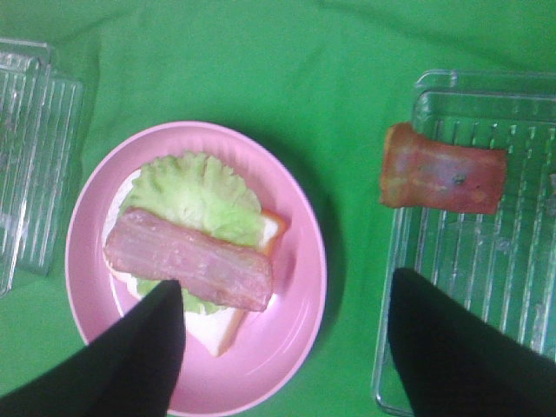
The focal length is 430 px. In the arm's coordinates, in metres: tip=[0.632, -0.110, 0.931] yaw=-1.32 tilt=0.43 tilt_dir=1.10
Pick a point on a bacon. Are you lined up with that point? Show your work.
Bacon: pixel (442, 170)
Going straight down, the gripper lands at: (362, 215)
Error right in the image ≈ 0.052 m
Error up in the image ≈ 0.032 m
Image right, in the arm's axes = (cos(yaw), sin(yaw)) = (cos(-1.32), sin(-1.32)) = (0.248, -0.969)
Image up, in the arm's axes = (-sin(yaw), cos(yaw)) = (0.969, 0.248)
Move = error right · image right + error up · image up = 0.052 · (0.248, -0.969) + 0.032 · (0.969, 0.248) = (0.044, -0.042) m
Goal = tip + move = (0.632, -0.110) + (0.044, -0.042) = (0.676, -0.152) m
Length of the move = √(0.044² + (-0.042)²) = 0.061 m
Lined up (within 0.02 m)? 0.061 ≥ 0.02, so no
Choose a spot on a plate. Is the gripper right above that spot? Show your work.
Plate: pixel (295, 347)
Going straight down, the gripper lands at: (362, 215)
Error right in the image ≈ -0.040 m
Error up in the image ≈ -0.090 m
Image right, in the arm's axes = (cos(yaw), sin(yaw)) = (cos(-1.32), sin(-1.32)) = (0.248, -0.969)
Image up, in the arm's axes = (-sin(yaw), cos(yaw)) = (0.969, 0.248)
Move = error right · image right + error up · image up = -0.040 · (0.248, -0.969) + (-0.090) · (0.969, 0.248) = (-0.097, 0.016) m
Goal = tip + move = (0.632, -0.110) + (-0.097, 0.016) = (0.535, -0.094) m
Length of the move = √((-0.097)² + 0.016²) = 0.098 m
Lined up (within 0.02 m)? 0.098 ≥ 0.02, so no
